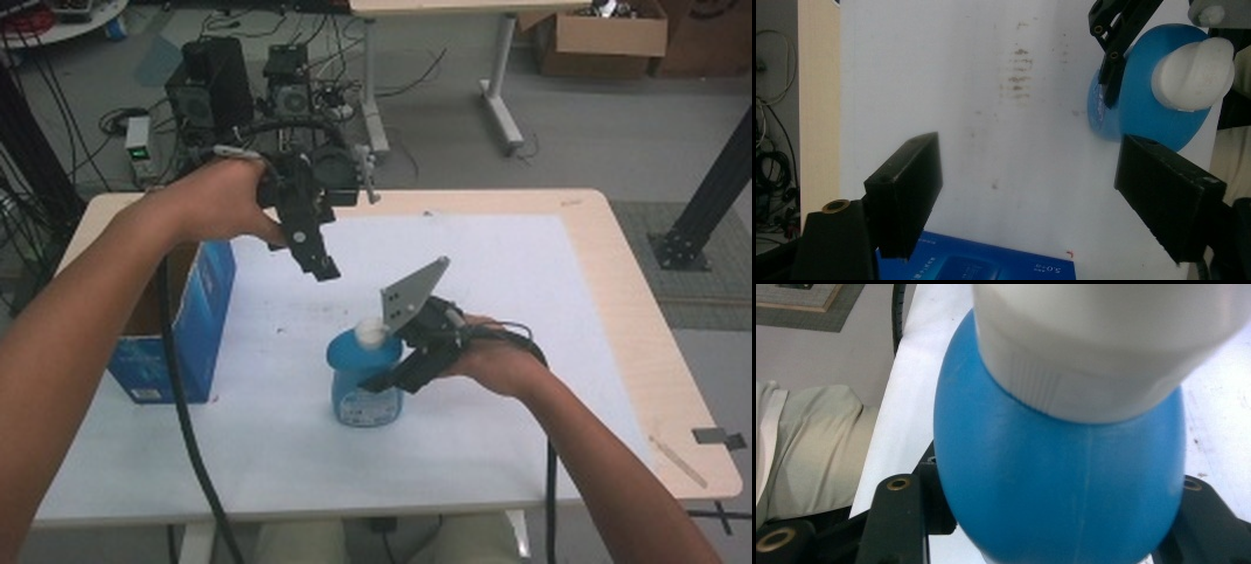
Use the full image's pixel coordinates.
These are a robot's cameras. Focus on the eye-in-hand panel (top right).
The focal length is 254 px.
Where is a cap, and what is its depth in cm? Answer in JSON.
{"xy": [1193, 75], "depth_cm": 11.8}
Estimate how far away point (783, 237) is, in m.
1.23
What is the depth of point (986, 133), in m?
0.34
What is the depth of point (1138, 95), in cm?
15.1
